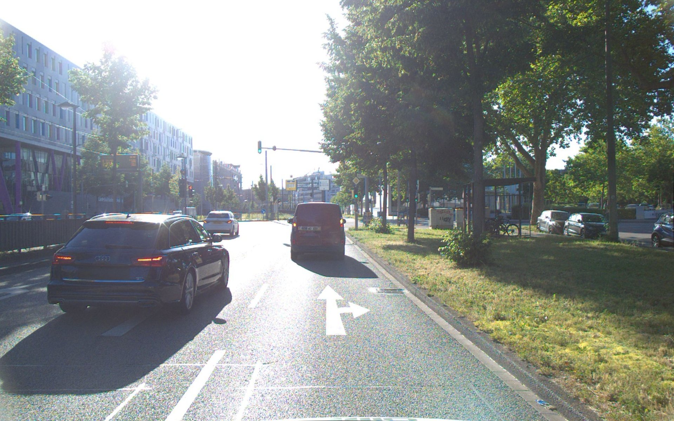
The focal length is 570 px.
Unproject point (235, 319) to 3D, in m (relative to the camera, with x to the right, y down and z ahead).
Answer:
(-1.58, 1.60, 8.41)

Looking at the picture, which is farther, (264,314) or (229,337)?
(264,314)

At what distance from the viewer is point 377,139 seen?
88.0 feet

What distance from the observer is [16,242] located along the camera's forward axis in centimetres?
1486

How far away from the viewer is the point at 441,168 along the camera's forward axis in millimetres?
21844

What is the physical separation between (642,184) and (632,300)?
7832cm

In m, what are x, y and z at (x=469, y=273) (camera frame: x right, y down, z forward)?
(2.83, 1.41, 12.60)

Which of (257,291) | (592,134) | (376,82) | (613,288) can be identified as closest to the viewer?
(613,288)

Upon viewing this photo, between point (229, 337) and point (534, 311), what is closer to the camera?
point (229, 337)

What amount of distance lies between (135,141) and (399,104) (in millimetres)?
11601

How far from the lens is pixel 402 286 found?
12769mm

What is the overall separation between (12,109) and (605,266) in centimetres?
1503

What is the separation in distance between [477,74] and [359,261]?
24.0 feet

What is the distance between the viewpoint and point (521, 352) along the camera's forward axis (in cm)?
592

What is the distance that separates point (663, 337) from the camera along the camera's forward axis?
20.6ft

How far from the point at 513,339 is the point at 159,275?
14.1 feet

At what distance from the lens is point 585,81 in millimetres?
28667

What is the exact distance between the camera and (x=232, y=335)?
290 inches

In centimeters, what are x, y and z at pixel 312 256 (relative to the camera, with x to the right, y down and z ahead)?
(-95, 150, 1800)

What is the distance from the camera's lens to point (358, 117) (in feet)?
85.8

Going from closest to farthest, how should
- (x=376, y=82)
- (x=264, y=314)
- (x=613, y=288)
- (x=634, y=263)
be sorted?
(x=264, y=314), (x=613, y=288), (x=634, y=263), (x=376, y=82)

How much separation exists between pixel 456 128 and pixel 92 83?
46.9 ft

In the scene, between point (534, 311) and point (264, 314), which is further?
point (264, 314)
